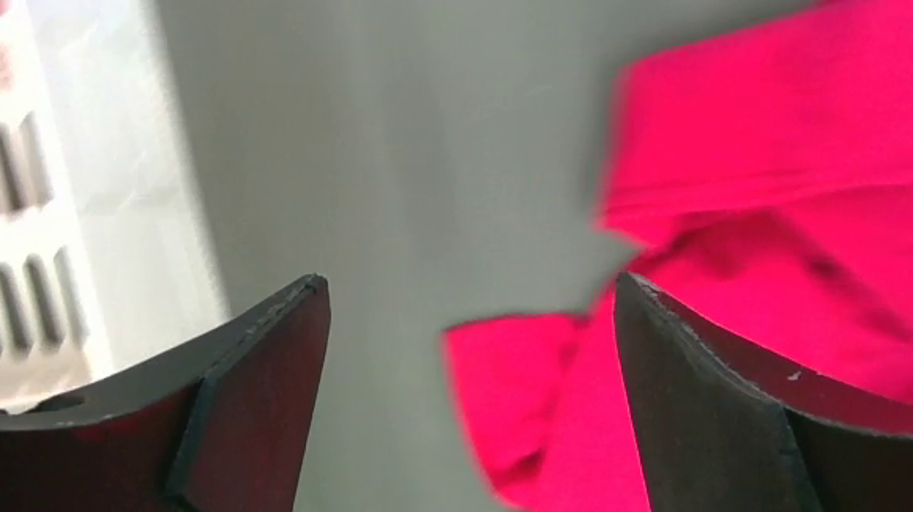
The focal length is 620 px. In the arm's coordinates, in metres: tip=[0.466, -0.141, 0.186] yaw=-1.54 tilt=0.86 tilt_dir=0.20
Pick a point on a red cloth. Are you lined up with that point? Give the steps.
Red cloth: pixel (784, 177)
Going straight down, the gripper lands at: (533, 240)
Gap right in the image ~ 0.100 m
Gap up in the image ~ 0.029 m
Image right, in the arm's axes = (cos(yaw), sin(yaw)) = (cos(-1.54), sin(-1.54)) = (0.031, -1.000)
Image up, in the arm's axes = (-sin(yaw), cos(yaw)) = (1.000, 0.031)
Move = gap right * image right + gap up * image up = 0.100 * (0.031, -1.000) + 0.029 * (1.000, 0.031) = (0.032, -0.099) m
Goal = tip + move = (0.466, -0.141) + (0.032, -0.099) = (0.498, -0.240) m
Distance to move = sqrt(0.032**2 + (-0.099)**2) = 0.104 m
Lined up (within 0.02 m)? 0.104 >= 0.02, so no
